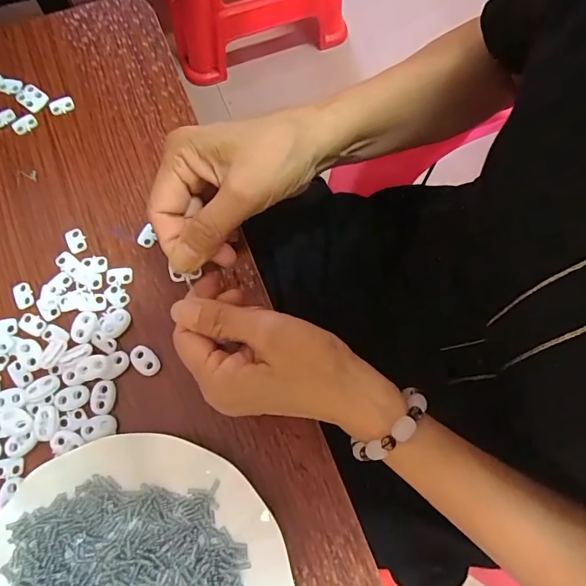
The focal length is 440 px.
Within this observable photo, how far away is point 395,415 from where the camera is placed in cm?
23.4

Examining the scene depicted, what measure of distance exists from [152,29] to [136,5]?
26 millimetres

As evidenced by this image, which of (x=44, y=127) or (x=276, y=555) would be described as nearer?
(x=276, y=555)

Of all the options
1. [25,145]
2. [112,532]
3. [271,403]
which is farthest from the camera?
[25,145]

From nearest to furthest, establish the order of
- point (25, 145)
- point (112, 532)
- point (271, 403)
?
point (271, 403) → point (112, 532) → point (25, 145)

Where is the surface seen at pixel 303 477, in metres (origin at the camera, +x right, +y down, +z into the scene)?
(0.007, 0.123, 0.286)

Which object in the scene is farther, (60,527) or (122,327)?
(122,327)

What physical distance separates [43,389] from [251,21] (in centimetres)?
88.3

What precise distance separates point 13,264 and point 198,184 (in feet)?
0.548

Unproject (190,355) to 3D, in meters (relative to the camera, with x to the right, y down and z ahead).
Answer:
(-0.058, 0.036, 0.246)

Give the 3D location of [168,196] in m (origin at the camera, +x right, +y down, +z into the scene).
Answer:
(-0.073, -0.057, 0.259)

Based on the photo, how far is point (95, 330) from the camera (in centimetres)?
30.4

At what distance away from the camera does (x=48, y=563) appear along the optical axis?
0.255 metres

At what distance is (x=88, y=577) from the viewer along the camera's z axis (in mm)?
256

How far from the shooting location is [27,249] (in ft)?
1.070

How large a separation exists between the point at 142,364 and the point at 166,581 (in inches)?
5.29

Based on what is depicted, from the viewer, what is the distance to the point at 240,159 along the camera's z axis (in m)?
0.245

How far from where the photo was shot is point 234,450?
289mm

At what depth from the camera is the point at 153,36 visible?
1.274 ft

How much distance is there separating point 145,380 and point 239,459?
0.085 metres

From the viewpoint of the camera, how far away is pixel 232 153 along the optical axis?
0.246 meters

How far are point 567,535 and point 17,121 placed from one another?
0.476 meters

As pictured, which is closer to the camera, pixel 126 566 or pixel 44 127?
pixel 126 566
